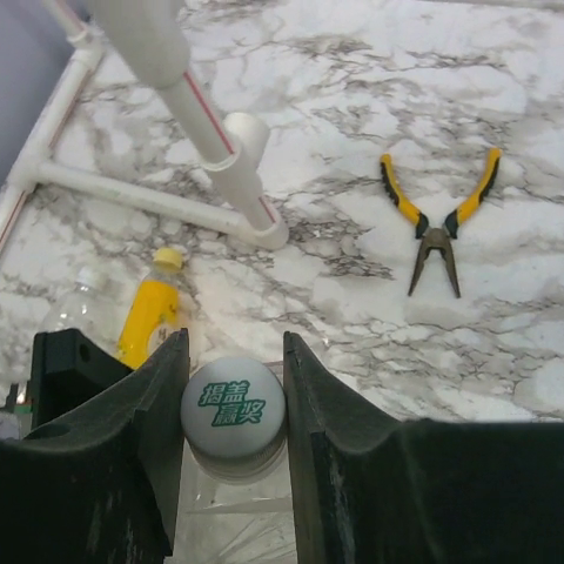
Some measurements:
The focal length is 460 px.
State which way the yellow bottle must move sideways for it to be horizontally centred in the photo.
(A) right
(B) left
(A) right
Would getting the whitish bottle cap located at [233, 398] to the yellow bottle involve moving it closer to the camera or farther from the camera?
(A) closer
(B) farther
(B) farther
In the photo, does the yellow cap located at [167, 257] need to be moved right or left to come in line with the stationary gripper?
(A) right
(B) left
(A) right
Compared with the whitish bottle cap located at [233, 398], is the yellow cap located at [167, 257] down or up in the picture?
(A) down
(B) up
(B) up
